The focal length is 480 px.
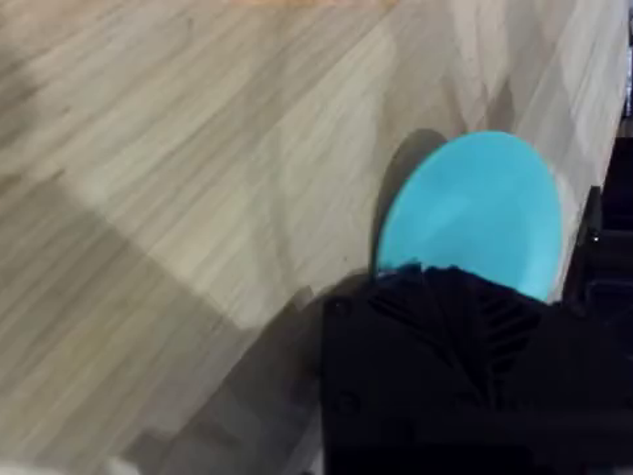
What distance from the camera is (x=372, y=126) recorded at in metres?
0.190

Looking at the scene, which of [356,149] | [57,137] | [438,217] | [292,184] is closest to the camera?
[57,137]

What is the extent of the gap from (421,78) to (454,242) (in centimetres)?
7.7

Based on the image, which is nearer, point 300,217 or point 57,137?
point 57,137

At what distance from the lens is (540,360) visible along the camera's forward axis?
0.138 m

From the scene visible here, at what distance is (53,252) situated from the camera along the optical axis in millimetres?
96

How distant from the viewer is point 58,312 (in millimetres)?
97

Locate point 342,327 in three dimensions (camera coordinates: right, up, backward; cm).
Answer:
(0.8, -2.9, -15.4)

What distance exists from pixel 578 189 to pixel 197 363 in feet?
1.810

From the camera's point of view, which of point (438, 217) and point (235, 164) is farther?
point (438, 217)

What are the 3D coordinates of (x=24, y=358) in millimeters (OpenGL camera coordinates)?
(-57, -24, -93)

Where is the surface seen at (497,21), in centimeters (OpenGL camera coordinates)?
(11.2, 13.3, -29.8)

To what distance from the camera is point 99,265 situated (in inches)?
4.08

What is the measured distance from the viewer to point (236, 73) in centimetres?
13.1

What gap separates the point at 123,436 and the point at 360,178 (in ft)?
0.390

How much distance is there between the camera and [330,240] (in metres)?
0.172

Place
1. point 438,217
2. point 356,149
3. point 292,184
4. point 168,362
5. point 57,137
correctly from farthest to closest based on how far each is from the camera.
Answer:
1. point 438,217
2. point 356,149
3. point 292,184
4. point 168,362
5. point 57,137

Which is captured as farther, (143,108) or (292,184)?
(292,184)

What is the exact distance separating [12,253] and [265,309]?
0.073 meters

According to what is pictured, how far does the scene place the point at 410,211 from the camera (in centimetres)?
20.2

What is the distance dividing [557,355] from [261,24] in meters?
0.128

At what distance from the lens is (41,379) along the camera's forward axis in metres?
0.095
